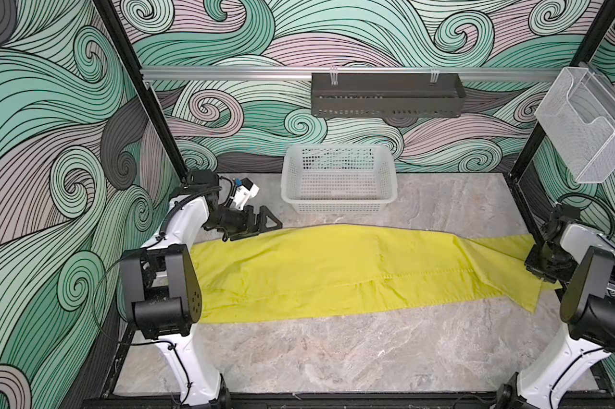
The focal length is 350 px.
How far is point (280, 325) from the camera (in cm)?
89.4
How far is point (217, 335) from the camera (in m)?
0.88
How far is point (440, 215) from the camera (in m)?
1.12
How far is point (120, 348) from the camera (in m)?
0.90
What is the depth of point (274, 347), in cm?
86.0
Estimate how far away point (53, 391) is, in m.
0.70
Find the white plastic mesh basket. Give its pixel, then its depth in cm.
(320, 179), 121.4 cm
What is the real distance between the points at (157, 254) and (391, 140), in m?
0.85
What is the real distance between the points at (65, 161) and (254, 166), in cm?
58.3
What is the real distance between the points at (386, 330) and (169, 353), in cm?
52.0
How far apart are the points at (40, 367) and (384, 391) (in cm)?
69.9
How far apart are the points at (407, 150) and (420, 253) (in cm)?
38.1
